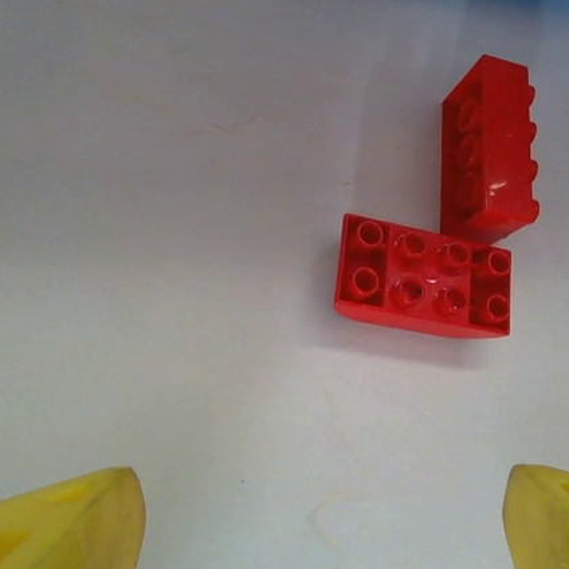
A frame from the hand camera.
Starting a slow upward pan at the bottom of the picture, which would a viewer see before the other: the tipped red brick near column 491, row 149 or the flat red brick near column 424, row 275? -> The flat red brick
To get the tipped red brick near column 491, row 149 more centred, should the arm rotate the camera a bit left? -> No
